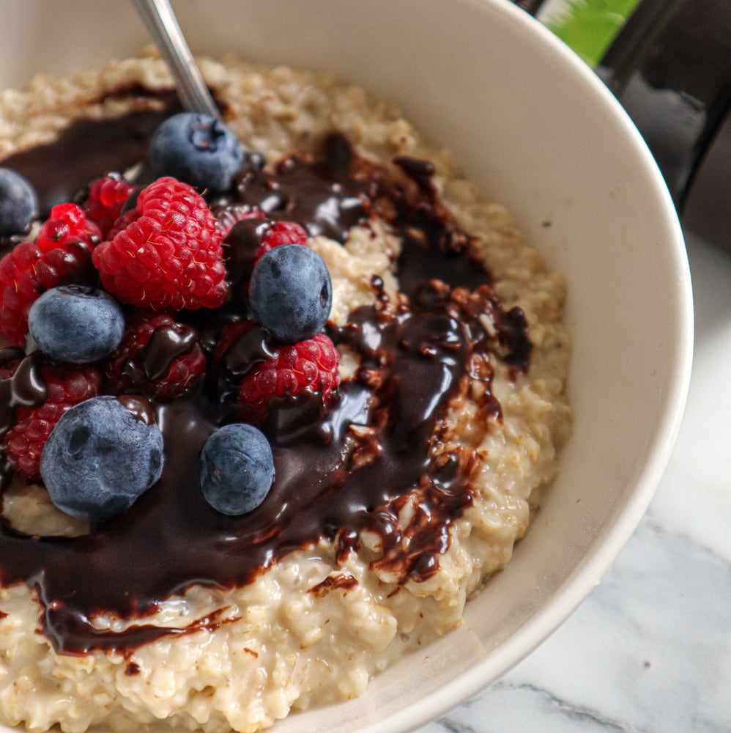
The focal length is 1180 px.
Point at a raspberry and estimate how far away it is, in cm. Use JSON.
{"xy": [165, 252], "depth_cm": 18.1}
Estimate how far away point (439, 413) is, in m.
0.191
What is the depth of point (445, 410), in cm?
19.1
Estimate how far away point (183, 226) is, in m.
0.184
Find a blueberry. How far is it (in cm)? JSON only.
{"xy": [100, 458], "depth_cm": 17.0}
